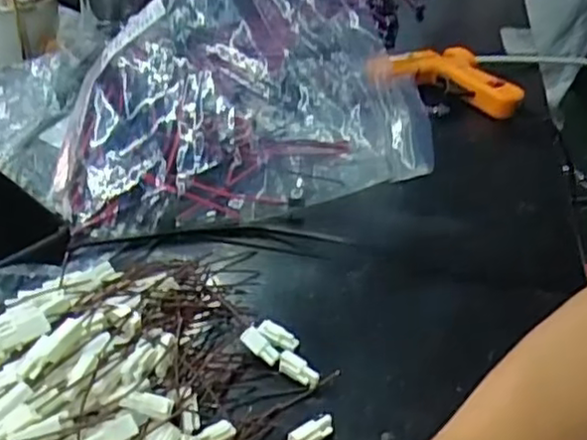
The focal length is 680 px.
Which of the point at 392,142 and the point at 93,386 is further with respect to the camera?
the point at 392,142

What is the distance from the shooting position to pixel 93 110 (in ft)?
1.636

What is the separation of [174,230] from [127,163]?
0.189 ft

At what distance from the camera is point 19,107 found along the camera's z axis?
589 mm

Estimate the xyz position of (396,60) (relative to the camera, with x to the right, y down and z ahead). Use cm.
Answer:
(9.7, -14.9, 68.8)

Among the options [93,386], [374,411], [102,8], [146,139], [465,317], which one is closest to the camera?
[93,386]

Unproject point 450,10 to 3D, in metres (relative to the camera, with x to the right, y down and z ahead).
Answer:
(0.209, -0.276, 0.986)

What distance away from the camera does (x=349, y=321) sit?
1.402 ft

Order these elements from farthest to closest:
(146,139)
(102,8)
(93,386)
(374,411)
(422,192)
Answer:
1. (102,8)
2. (422,192)
3. (146,139)
4. (374,411)
5. (93,386)

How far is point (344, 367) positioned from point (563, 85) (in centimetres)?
128.8

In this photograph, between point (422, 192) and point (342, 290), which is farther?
point (422, 192)

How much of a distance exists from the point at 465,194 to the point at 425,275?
11.4 centimetres

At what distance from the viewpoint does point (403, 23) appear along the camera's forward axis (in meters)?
0.869

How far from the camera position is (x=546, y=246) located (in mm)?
499

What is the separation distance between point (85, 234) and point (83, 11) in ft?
1.242

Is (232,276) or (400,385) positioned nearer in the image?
(400,385)

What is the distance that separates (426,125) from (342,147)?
0.256 feet

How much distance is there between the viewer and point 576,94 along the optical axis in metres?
1.570

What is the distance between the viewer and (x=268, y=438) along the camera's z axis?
0.342m

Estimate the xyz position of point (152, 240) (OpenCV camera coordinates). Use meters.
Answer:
(-0.099, 0.015, 0.477)

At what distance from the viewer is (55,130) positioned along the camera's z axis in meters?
0.587

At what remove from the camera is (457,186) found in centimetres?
56.0

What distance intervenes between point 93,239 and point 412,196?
0.245 metres
